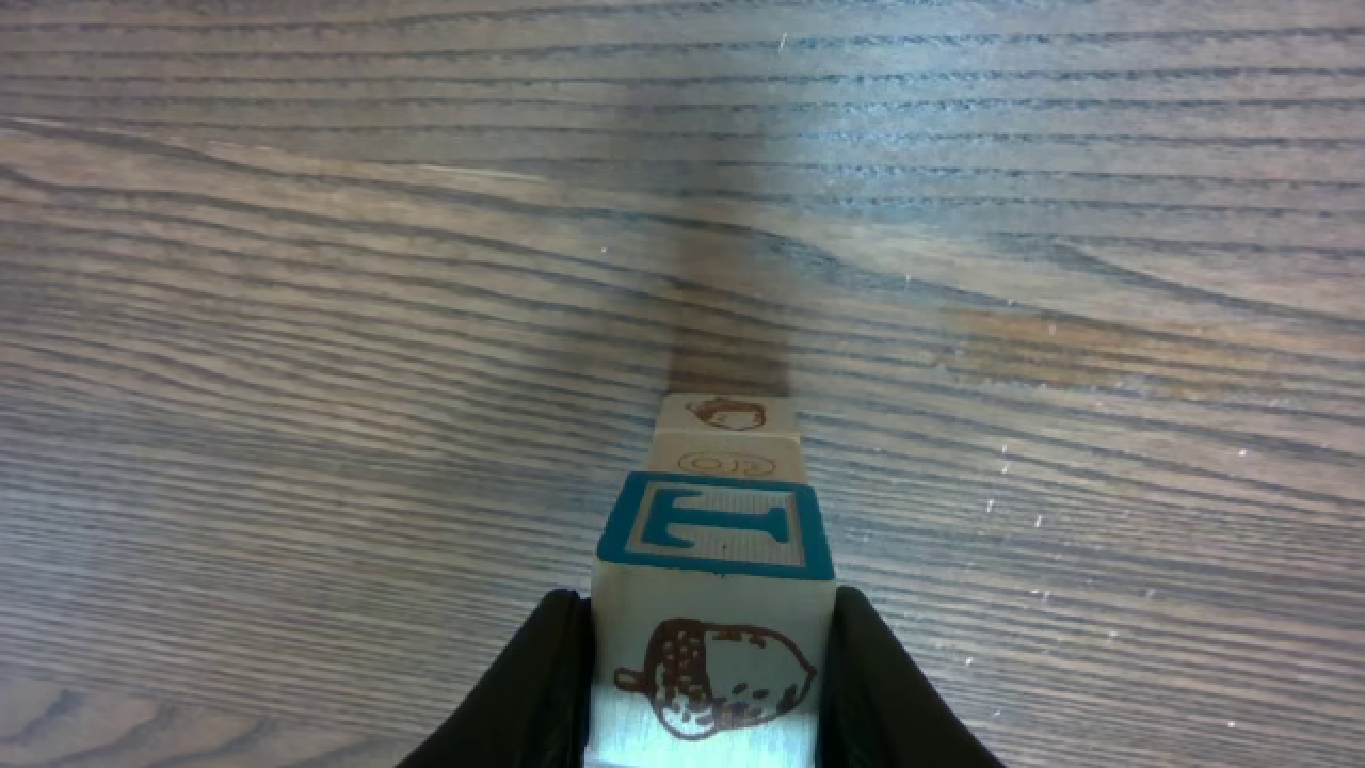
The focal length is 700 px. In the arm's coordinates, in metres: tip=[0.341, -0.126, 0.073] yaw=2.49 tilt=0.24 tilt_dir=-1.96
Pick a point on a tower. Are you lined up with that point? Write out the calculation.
Tower: pixel (726, 444)
Where the gripper would land: (677, 631)
Offset right in the image ≈ 0.006 m
Offset up in the image ≈ 0.012 m
Image right, in the arm's axes = (cos(yaw), sin(yaw)) = (cos(2.49), sin(2.49)) = (-0.795, 0.606)
Image up, in the arm's axes = (-sin(yaw), cos(yaw)) = (-0.606, -0.795)
Move = offset right * image right + offset up * image up = 0.006 * (-0.795, 0.606) + 0.012 * (-0.606, -0.795) = (-0.012, -0.006) m
New position = tip + move = (0.341, -0.126) + (-0.012, -0.006) = (0.329, -0.132) m
Length of the move = sqrt((-0.012)^2 + (-0.006)^2) = 0.013 m
Lined up (within 0.02 m)? 0.013 < 0.02, so yes
